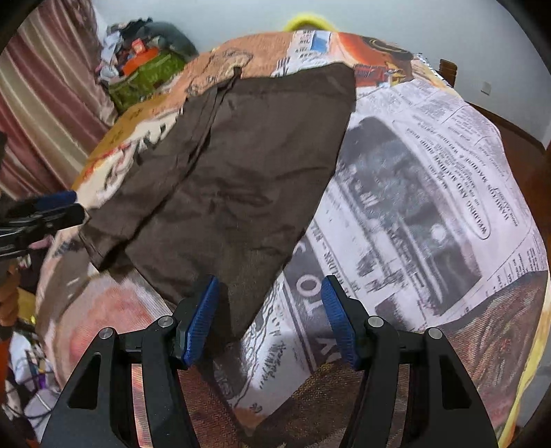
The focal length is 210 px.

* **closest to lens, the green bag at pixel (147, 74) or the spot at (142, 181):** spot at (142, 181)
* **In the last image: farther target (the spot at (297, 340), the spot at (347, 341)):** spot at (297, 340)
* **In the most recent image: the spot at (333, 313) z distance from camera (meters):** 0.091
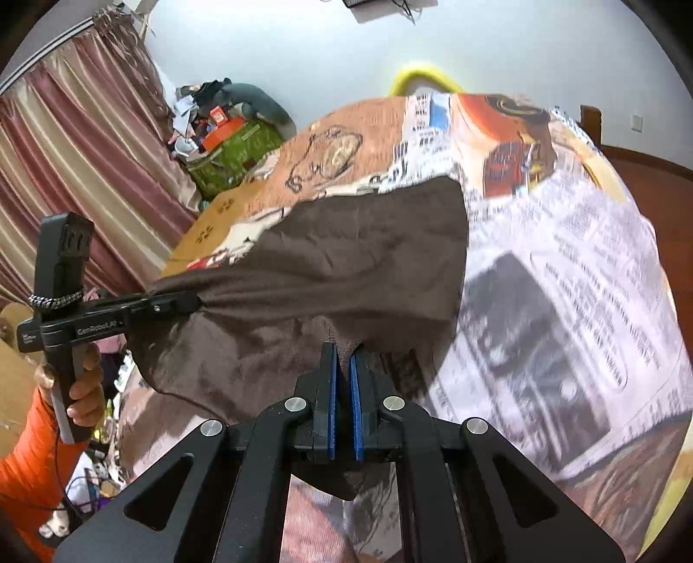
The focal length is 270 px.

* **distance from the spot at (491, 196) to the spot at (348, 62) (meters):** 1.341
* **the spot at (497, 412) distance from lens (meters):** 0.141
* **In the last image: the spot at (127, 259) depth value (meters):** 1.255
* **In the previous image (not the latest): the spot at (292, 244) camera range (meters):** 0.141
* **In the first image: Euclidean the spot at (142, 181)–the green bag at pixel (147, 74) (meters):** 1.462
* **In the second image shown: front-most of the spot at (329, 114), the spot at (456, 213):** spot at (456, 213)
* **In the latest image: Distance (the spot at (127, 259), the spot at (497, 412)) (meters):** 1.805
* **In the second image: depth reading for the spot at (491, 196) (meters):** 0.238
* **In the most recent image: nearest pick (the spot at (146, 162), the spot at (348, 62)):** spot at (348, 62)
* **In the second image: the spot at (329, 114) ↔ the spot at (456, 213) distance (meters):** 0.643
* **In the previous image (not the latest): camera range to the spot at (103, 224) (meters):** 0.142
